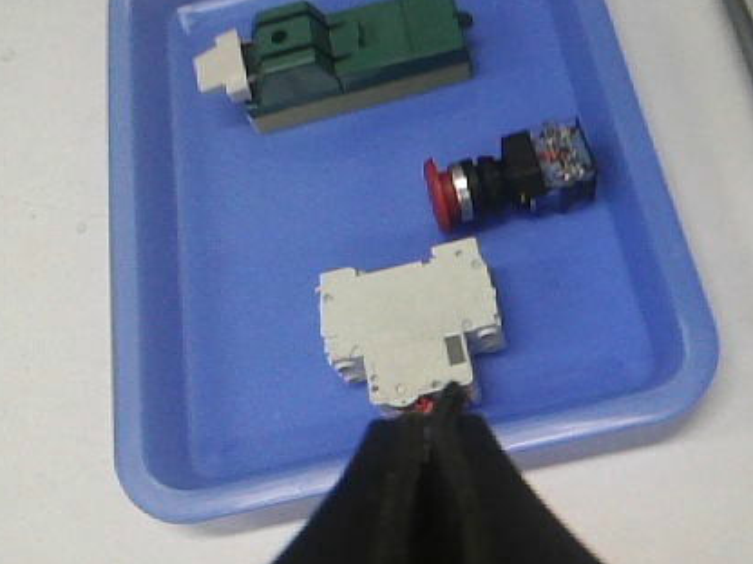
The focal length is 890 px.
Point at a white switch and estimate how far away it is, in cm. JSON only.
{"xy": [409, 320], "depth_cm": 37.4}
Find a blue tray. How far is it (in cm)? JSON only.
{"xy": [650, 248], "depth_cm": 38.4}
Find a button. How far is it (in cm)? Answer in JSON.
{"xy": [513, 178], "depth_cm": 40.3}
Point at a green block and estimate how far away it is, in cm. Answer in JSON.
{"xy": [353, 53], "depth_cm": 44.6}
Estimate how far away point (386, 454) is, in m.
0.11
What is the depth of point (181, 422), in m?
0.41
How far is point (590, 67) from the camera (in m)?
0.43
